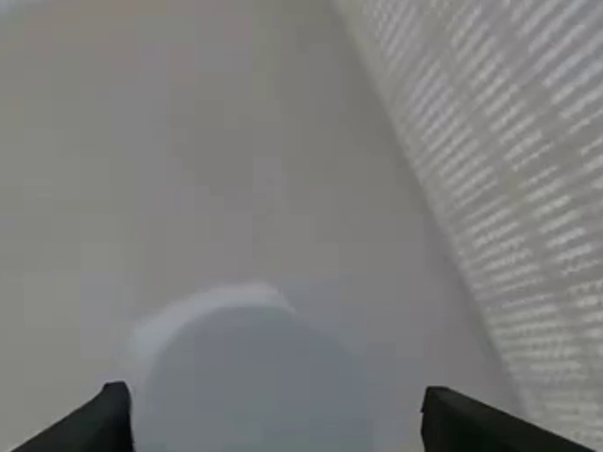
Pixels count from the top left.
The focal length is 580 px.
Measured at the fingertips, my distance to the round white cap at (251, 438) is 0.013 m.
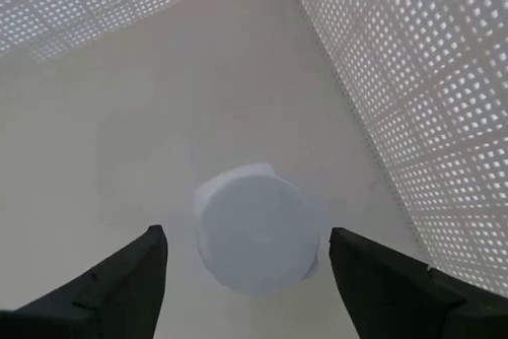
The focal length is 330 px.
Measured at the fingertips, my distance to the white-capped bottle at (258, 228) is 0.004 m.
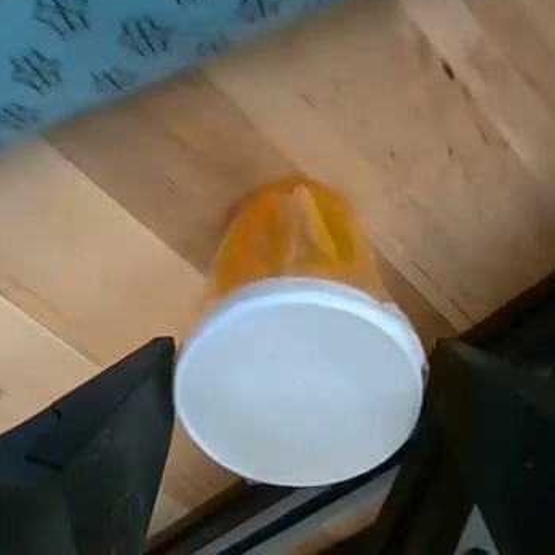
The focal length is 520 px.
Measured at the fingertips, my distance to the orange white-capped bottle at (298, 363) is 0.017 m.
